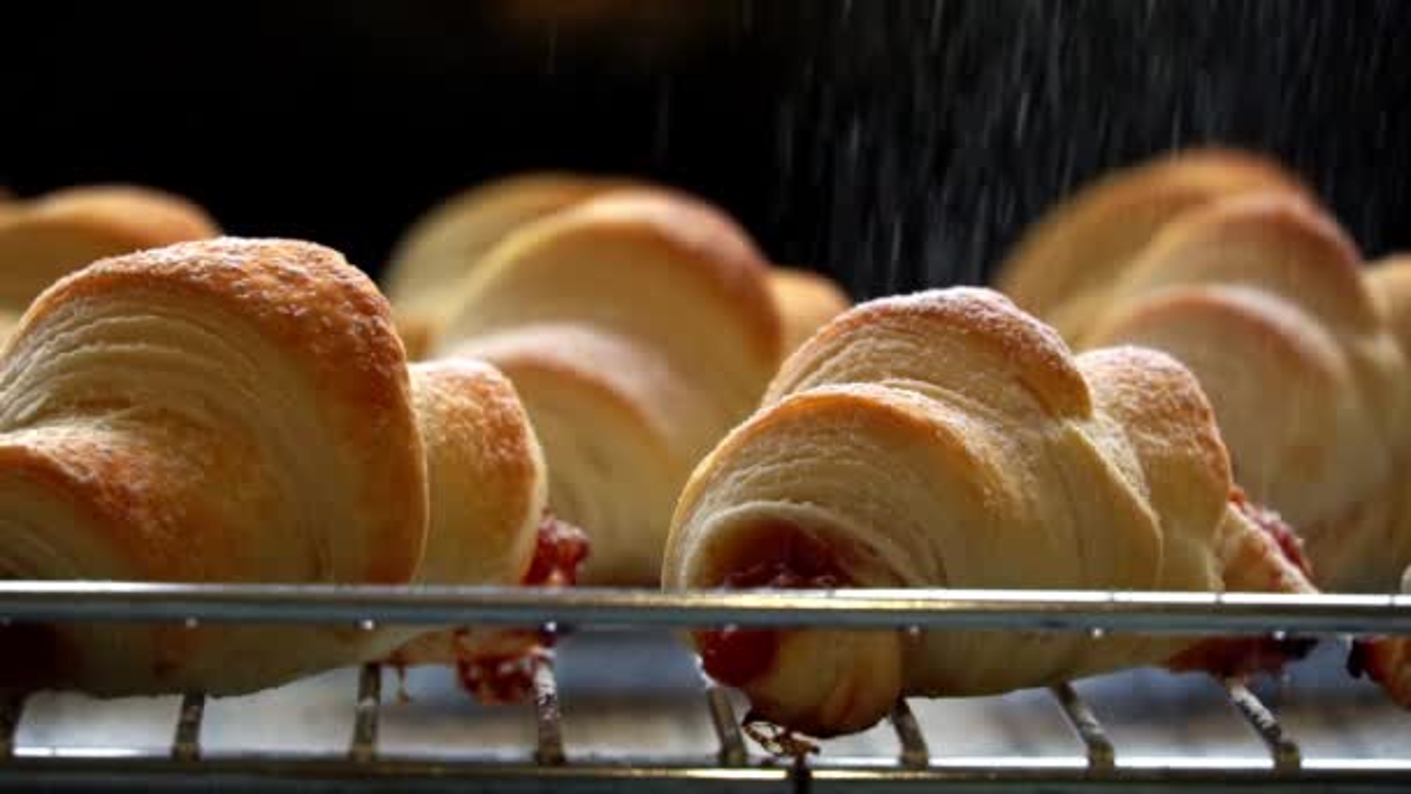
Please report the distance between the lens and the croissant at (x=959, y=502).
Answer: Estimated at 46.1 cm.
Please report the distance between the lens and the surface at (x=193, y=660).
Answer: Estimated at 46.1 cm.
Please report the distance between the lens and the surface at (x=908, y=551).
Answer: Estimated at 46.2 cm.
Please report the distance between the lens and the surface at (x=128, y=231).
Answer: Estimated at 67.7 cm.
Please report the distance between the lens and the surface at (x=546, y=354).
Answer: Estimated at 63.1 cm.
